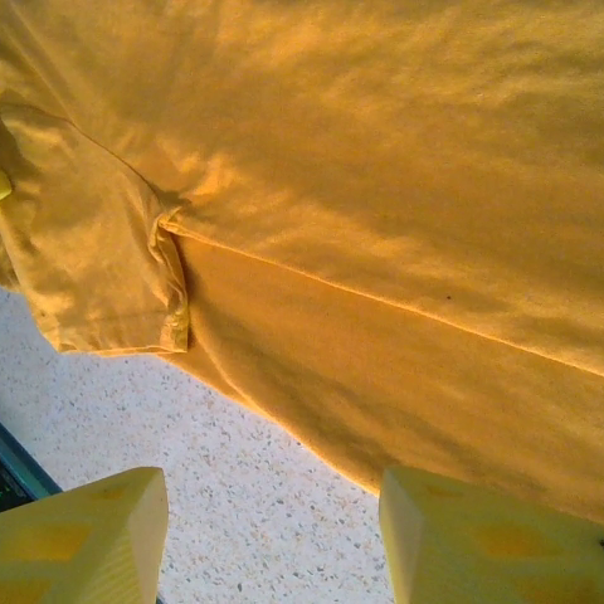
Is the separation between the orange cloth near [395, 206] and the tool tip below 270 mm? Reply YES or NO. -> YES.
